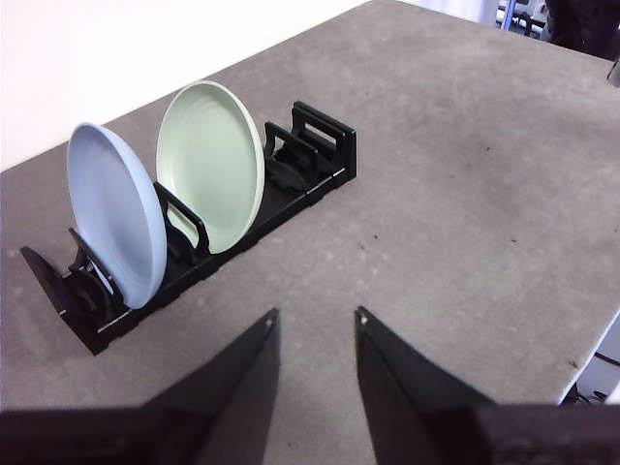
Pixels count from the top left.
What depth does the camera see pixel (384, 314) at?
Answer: 47.4cm
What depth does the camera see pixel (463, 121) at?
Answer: 70.6cm
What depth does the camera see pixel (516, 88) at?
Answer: 76.1cm
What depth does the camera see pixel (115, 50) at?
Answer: 72.9cm
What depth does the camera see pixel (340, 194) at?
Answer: 61.0cm
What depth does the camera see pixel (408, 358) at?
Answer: 9.7cm
